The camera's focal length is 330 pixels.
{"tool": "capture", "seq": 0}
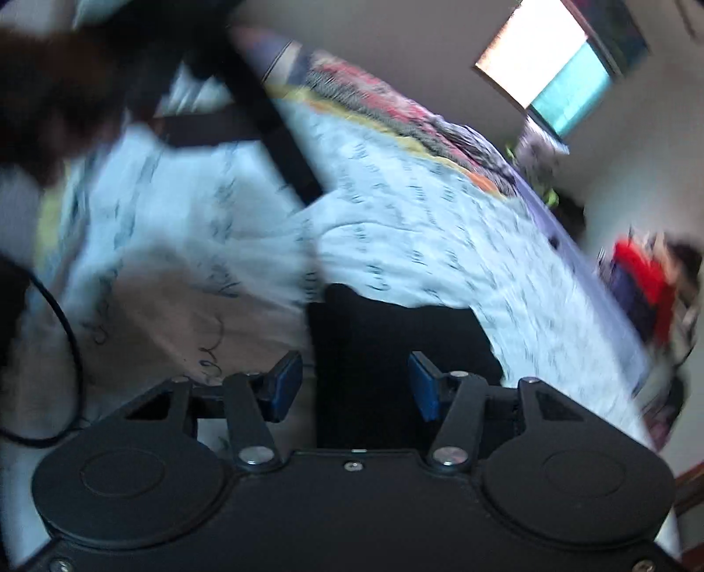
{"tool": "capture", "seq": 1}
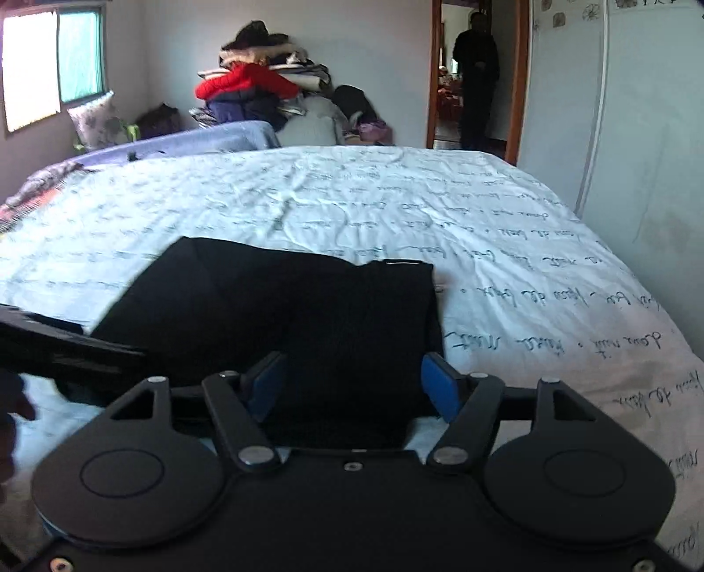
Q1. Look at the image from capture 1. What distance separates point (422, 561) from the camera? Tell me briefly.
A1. Looks like 34 mm.

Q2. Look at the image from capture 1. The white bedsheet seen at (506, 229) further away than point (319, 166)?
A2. No.

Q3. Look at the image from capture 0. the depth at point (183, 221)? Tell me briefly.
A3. The depth is 192 mm.

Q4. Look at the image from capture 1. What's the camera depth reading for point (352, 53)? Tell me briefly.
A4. Somewhere near 1965 mm.

